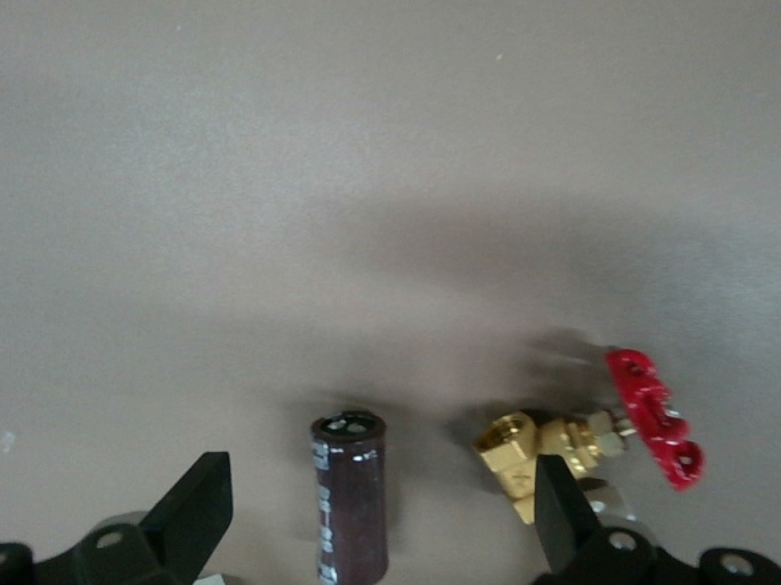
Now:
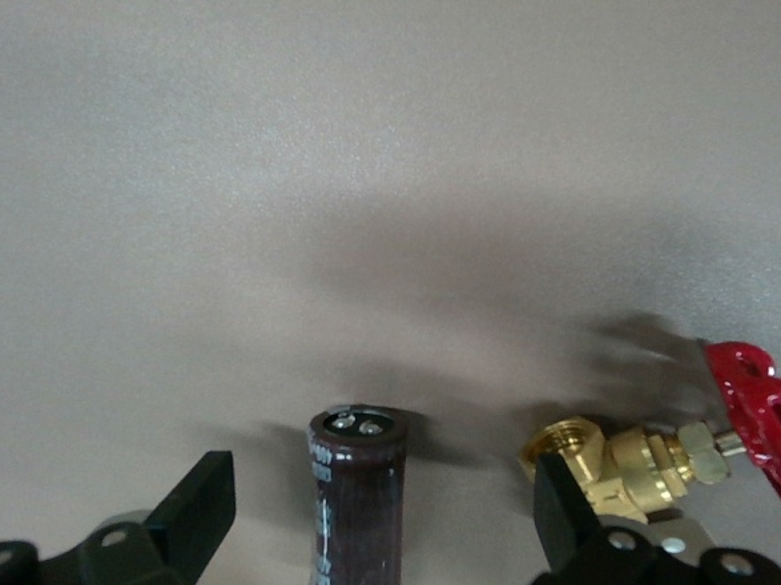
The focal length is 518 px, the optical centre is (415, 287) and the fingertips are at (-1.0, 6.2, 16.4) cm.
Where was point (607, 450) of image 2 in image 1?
[537, 436]
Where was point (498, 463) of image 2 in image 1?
[459, 450]
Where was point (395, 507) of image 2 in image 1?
[379, 487]
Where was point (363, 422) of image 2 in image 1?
[351, 423]
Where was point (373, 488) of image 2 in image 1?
[361, 473]
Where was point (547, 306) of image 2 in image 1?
[494, 325]
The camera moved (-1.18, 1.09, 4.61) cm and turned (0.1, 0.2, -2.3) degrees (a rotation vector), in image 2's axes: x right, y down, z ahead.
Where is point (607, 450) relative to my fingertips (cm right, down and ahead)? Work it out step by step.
In image 1: (537, 436)
Lens distortion: small
With the camera's turn undone = (537, 436) rotated by (-0.1, -0.2, 2.3) degrees = (529, 442)
Shift in x = 529 − 607 = -78 px
Pixels from centre = 529 − 415 = 114 px
Depth = (focal length × move right − pixels from centre × move ahead) ÷ shift = (518 × (-1.18) − 114 × 4.61) ÷ (-78) = (-611.24 − 525.54) ÷ (-78) = -1136.78 ÷ (-78) = 14.6 cm
Right of the camera = (x − centre x) × depth ÷ focal length = (607 − 415) × 14.6 ÷ 518 = 5.4 cm
Down from the camera = (y − centre y) × depth ÷ focal length = (450 − 287) × 14.6 ÷ 518 = 4.6 cm
From the fingertips = (right, down, depth) − fingertips = (5.4, 4.6, 14.6) − (-1.0, 6.2, 16.4) = (6.4, -1.6, -1.8) cm
Between the fingers? no
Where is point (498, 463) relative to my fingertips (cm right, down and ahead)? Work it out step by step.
In image 1: (459, 450)
Lens distortion: small
With the camera's turn undone = (459, 450) rotated by (-0.1, -0.2, 2.3) degrees = (451, 453)
Shift in x = 451 − 498 = -47 px
Pixels from centre = 451 − 415 = 36 px
Depth = (focal length × move right − pixels from centre × move ahead) ÷ shift = (518 × (-1.18) − 36 × 4.61) ÷ (-47) = (-611.24 − 165.96) ÷ (-47) = -777.2 ÷ (-47) = 16.5 cm
Right of the camera = (x − centre x) × depth ÷ focal length = (498 − 415) × 16.5 ÷ 518 = 2.6 cm
Down from the camera = (y − centre y) × depth ÷ focal length = (463 − 287) × 16.5 ÷ 518 = 5.6 cm
From the fingertips = (right, down, depth) − fingertips = (2.6, 5.6, 16.5) − (-1.0, 6.2, 16.4) = (3.6, -0.6, 0.1) cm
Between the fingers? maybe
